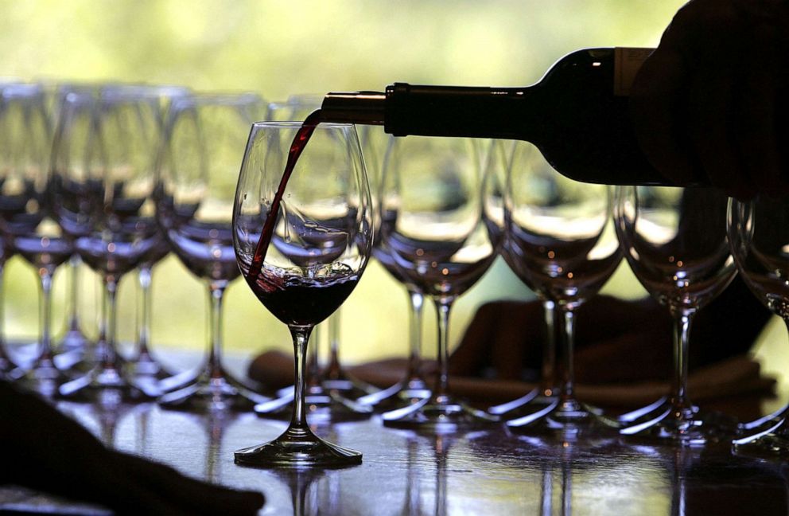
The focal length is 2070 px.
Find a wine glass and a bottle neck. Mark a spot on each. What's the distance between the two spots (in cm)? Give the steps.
Wine glass: pixel (302, 251), depth ≈ 117.5 cm
Bottle neck: pixel (437, 110), depth ≈ 120.6 cm
Difference in the image plane ≈ 11.3 cm
Depth difference = 120.6 - 117.5 = 3.1 cm
Total distance = √(difference in the image plane² + depth difference²) = √(11.3² + 3.1²) = 11.7 cm
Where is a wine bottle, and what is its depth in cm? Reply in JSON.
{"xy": [527, 115], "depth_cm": 124.0}
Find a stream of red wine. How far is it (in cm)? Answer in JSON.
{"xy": [281, 190], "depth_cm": 117.6}
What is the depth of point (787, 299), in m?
1.258
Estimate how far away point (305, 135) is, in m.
1.178
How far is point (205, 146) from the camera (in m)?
1.446
